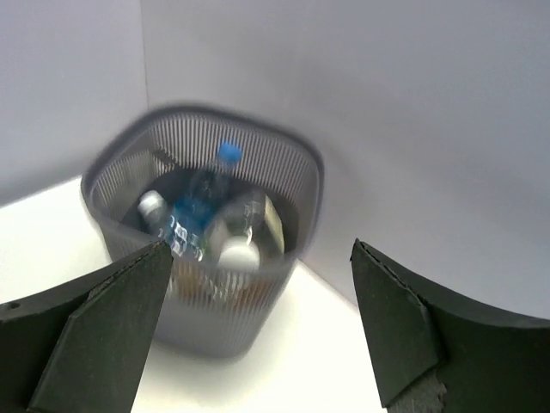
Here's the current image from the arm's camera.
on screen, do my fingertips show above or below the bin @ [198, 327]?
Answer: The fingertips appear above the bin @ [198, 327] in the image.
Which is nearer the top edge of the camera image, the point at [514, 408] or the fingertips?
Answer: The fingertips are closer to the top edge than the point at [514, 408].
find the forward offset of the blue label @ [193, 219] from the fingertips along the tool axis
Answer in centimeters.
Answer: 22.7 cm ahead.
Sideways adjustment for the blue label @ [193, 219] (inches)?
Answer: 4.6 in to the left to line up with the blue label @ [193, 219].
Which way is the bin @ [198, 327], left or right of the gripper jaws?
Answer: Left!
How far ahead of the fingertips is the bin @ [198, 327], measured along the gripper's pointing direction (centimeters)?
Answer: Looks like 6.6 cm.
